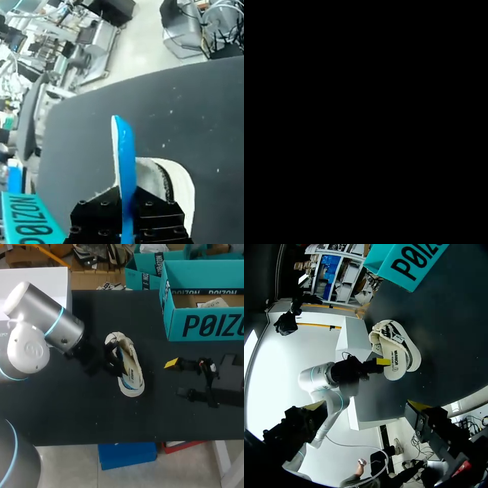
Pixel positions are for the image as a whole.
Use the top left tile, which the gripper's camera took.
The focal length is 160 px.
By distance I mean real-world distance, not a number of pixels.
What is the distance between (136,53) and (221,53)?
3.003 ft

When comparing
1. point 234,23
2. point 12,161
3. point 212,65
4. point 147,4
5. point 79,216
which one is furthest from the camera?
point 147,4

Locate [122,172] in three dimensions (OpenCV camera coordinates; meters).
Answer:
(0.000, 0.032, 0.100)

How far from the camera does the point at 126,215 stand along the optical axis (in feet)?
0.30

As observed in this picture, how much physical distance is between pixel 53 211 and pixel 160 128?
411 mm

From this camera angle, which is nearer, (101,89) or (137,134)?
(137,134)

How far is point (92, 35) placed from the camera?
1.66 meters

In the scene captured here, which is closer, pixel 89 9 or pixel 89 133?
pixel 89 133

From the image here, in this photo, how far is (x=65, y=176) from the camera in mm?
368

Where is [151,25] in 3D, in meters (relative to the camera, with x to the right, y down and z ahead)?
(0.297, -1.013, 1.449)

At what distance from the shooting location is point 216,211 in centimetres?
12.0

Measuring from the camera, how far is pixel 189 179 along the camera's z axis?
0.493 ft

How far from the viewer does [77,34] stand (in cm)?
173.2

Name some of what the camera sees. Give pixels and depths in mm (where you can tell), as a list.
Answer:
- thin blue insole (123,157): 103 mm
- shoe (176,181)

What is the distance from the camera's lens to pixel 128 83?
275mm

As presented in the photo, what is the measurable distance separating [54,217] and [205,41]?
1.06 meters

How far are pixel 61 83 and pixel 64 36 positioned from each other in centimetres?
124.7

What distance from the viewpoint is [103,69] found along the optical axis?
5.666ft
